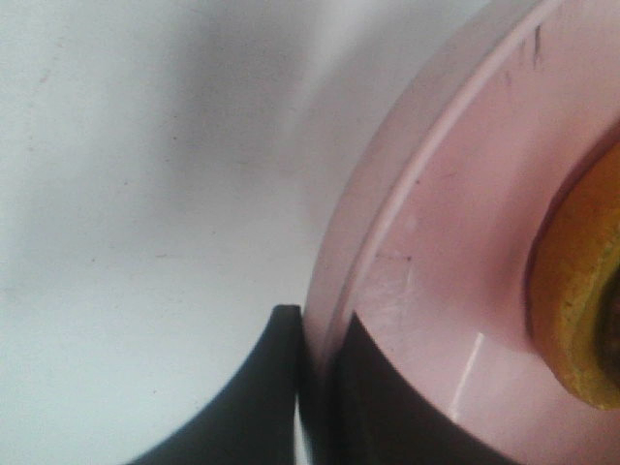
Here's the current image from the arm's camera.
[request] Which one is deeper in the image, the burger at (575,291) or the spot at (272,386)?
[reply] That's the burger at (575,291).
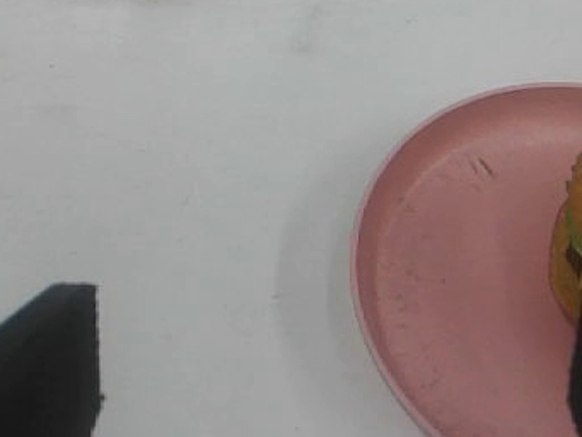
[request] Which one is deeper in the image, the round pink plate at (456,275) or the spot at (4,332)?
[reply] That's the round pink plate at (456,275).
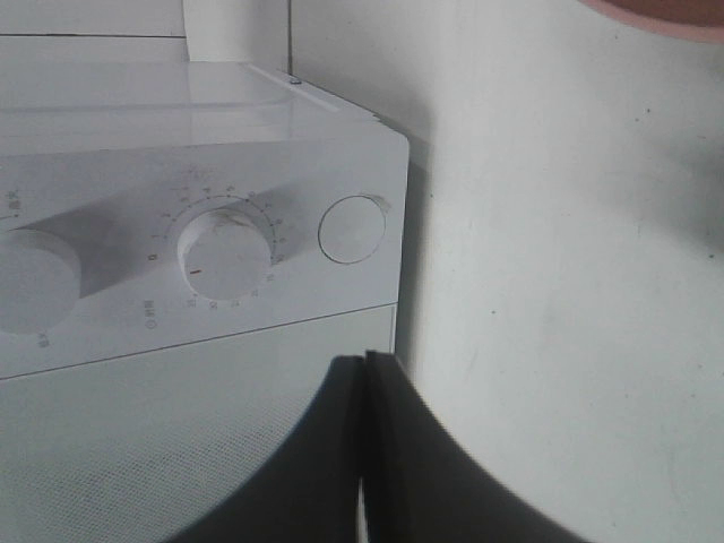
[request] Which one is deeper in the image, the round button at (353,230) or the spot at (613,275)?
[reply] That's the round button at (353,230).
